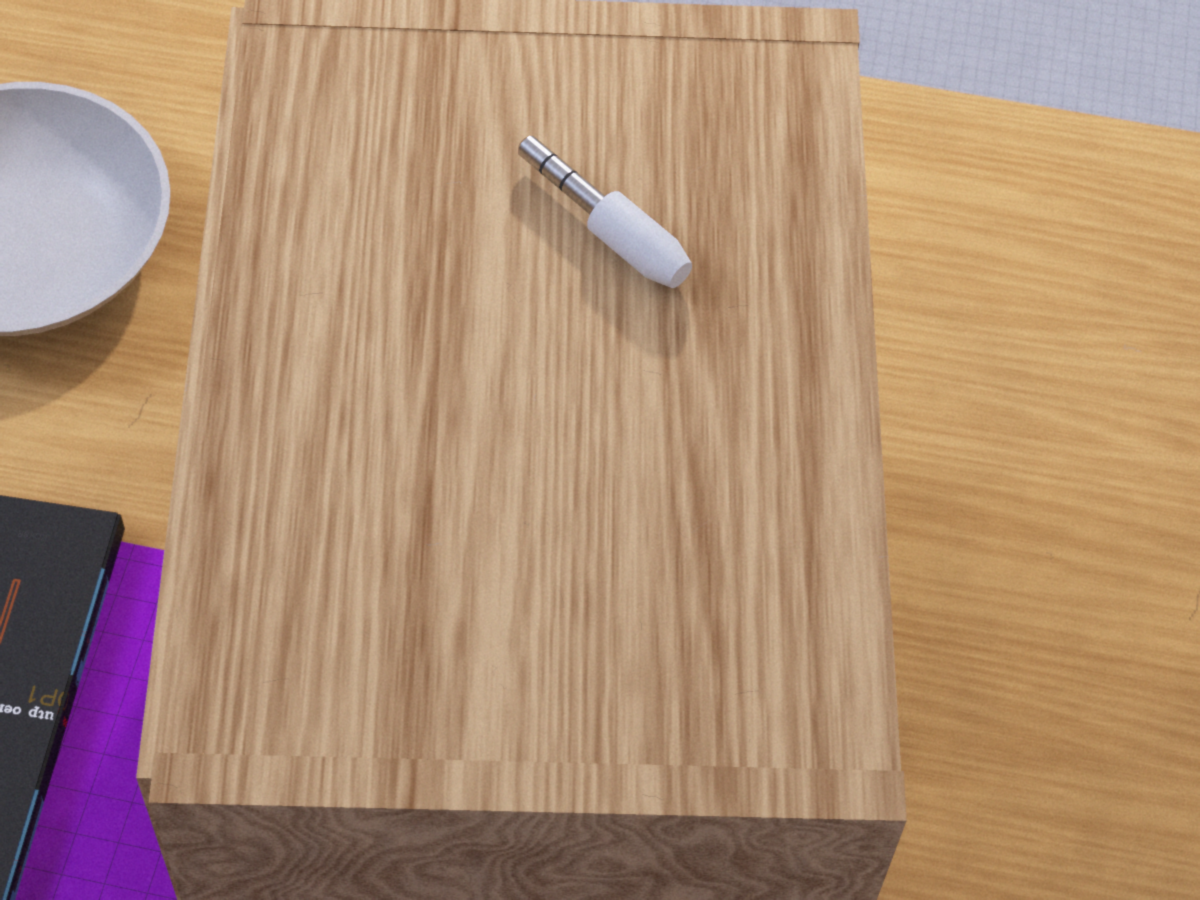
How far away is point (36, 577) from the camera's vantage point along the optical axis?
0.786m

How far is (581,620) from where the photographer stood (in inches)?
21.54

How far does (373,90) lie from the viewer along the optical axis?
62.8cm

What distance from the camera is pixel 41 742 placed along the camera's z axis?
755 millimetres

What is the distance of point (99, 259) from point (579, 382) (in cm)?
33.9

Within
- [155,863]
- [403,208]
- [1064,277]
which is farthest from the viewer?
[1064,277]

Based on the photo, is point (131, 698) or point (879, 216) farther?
point (879, 216)

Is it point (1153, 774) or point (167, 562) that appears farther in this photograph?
point (1153, 774)

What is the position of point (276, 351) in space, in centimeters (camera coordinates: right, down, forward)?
(-8.0, -2.4, 58.3)

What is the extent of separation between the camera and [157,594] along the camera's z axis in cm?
79.6

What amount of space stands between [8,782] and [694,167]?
0.308 metres

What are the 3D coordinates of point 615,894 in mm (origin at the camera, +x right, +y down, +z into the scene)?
(4, 107, 564)

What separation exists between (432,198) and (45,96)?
319 millimetres

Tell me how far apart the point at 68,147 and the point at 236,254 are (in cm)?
31.0

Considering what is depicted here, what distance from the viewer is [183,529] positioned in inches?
21.89

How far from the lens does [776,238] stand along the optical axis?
0.607 meters

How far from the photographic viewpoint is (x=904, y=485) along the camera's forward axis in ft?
2.723

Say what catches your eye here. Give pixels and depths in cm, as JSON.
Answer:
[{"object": "plug", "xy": [614, 219], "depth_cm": 59.3}]
